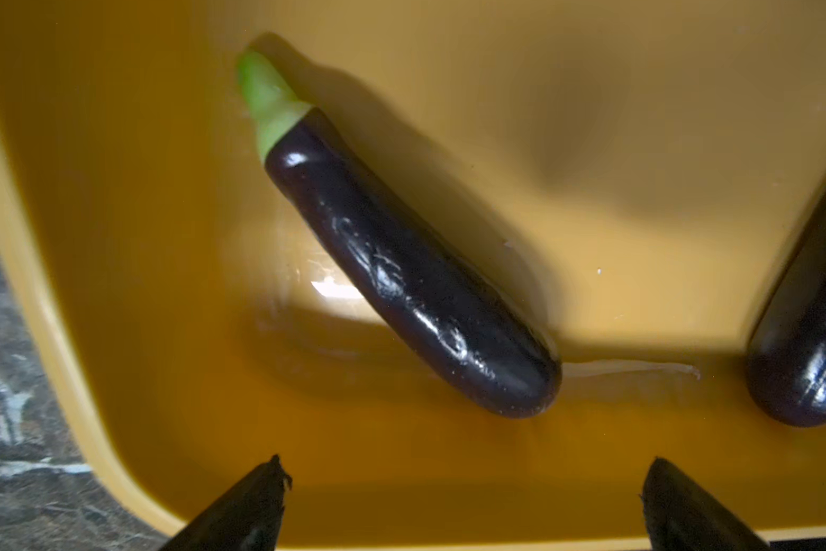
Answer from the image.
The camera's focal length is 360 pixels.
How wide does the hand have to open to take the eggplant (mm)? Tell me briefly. About 31 millimetres across.
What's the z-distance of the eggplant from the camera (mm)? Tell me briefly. Depth: 122 millimetres.
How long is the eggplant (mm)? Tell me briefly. Somewhere around 147 millimetres.
